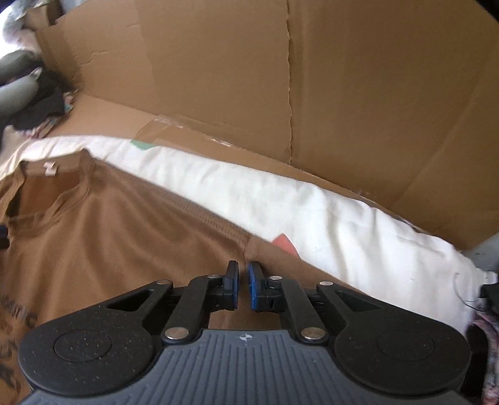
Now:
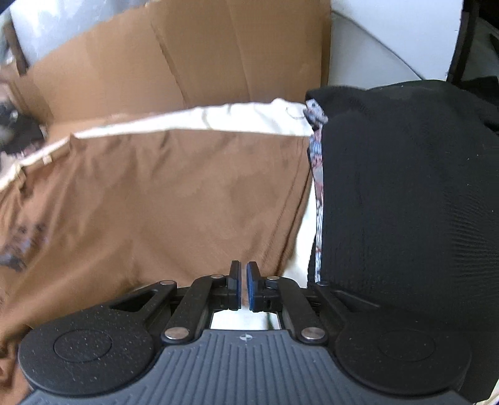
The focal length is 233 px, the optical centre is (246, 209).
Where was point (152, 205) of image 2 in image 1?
hidden
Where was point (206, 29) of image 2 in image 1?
[415, 67]
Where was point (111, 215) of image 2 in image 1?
hidden
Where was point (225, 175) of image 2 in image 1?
hidden
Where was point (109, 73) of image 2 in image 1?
[169, 53]
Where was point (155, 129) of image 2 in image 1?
[237, 200]
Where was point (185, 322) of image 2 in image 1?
on the gripper
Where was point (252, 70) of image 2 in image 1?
[439, 177]
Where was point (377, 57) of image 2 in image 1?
out of view
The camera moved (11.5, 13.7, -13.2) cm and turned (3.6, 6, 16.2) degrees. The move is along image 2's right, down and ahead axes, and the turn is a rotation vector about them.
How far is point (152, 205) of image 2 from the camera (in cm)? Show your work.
In image 1: hidden, so can't triangulate
Estimated depth ≈ 24.5 cm
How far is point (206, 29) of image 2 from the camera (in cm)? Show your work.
In image 1: (415, 67)
Lens distortion: too large to triangulate
Estimated depth ≈ 23.5 cm
